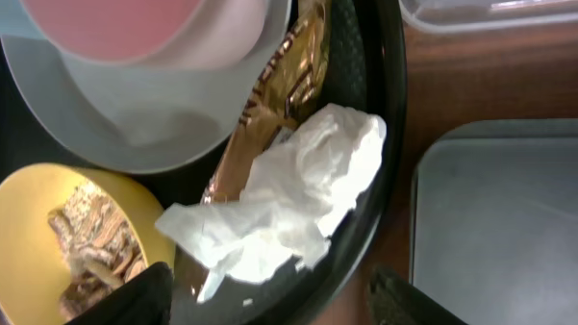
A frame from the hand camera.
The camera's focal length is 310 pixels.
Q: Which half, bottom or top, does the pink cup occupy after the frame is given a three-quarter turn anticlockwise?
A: Top
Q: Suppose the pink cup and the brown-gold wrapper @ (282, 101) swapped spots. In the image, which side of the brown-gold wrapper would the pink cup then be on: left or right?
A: Right
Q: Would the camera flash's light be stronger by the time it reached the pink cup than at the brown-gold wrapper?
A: Yes
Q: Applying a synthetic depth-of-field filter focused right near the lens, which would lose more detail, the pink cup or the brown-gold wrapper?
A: The brown-gold wrapper
